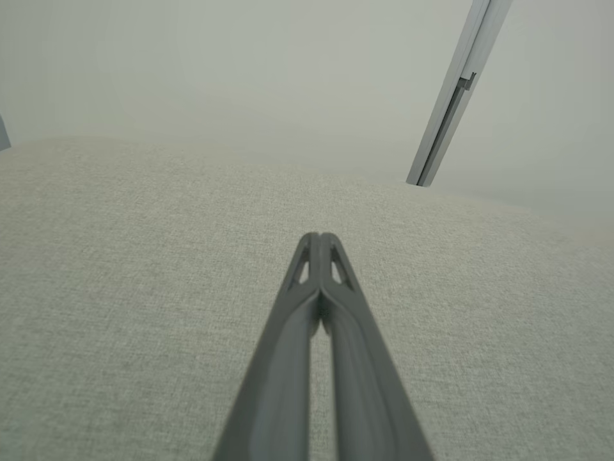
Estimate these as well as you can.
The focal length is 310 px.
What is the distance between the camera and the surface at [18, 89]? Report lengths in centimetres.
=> 69.1 centimetres.
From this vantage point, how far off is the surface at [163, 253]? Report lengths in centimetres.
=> 24.4 centimetres.
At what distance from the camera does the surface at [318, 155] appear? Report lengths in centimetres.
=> 73.1 centimetres.
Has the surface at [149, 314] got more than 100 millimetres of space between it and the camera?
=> Yes.
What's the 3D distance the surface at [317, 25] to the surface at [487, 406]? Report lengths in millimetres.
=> 644 millimetres.
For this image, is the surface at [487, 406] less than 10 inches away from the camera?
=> Yes.
